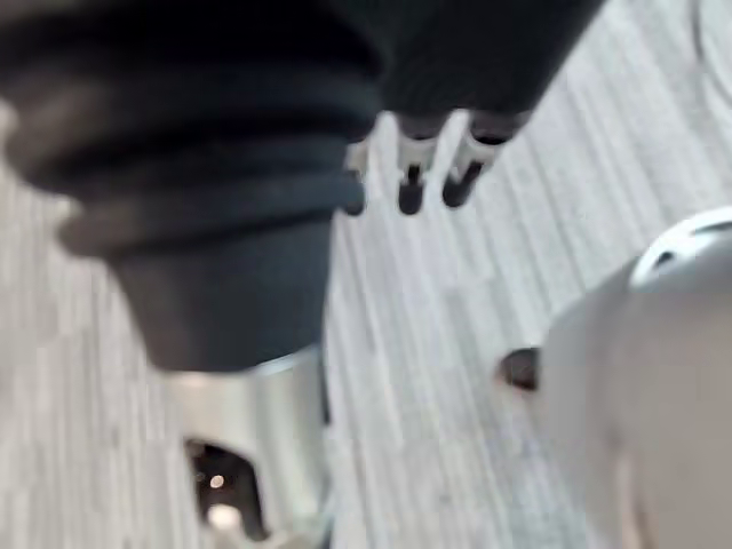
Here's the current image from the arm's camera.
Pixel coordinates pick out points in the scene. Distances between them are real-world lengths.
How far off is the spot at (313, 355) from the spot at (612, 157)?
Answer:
roughly 63.8 cm
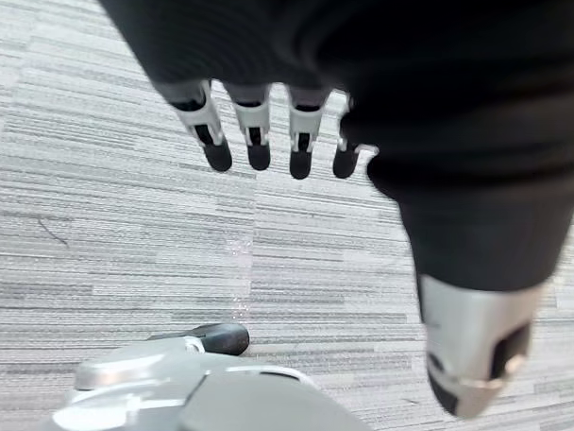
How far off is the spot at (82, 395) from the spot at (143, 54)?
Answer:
roughly 28.3 cm
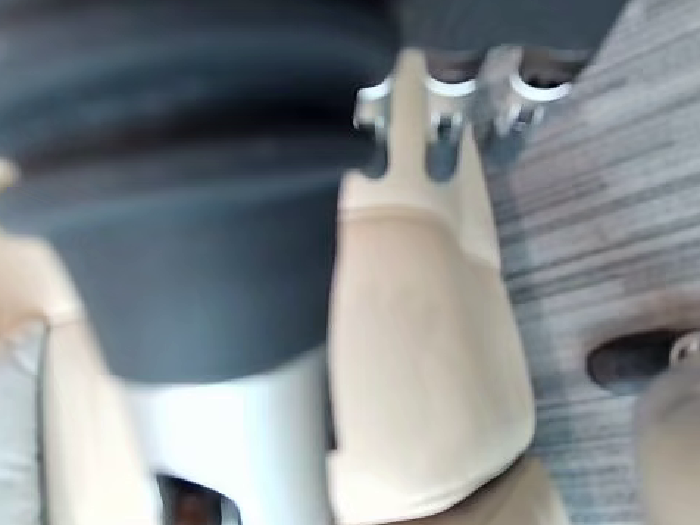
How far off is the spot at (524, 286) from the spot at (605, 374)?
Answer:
roughly 14.4 cm
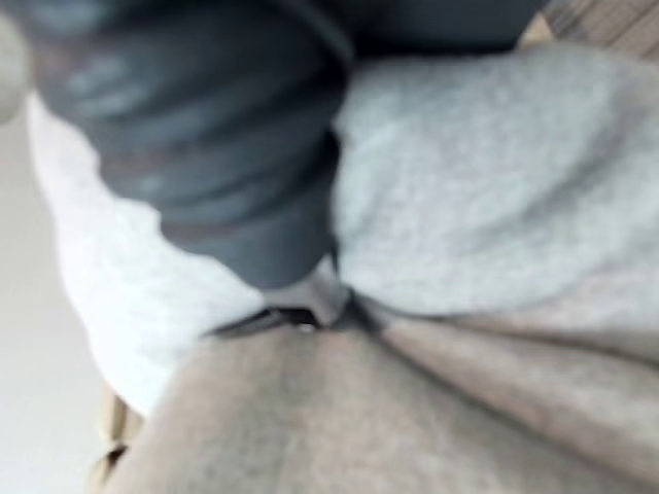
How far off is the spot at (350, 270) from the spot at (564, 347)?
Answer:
roughly 4.5 cm
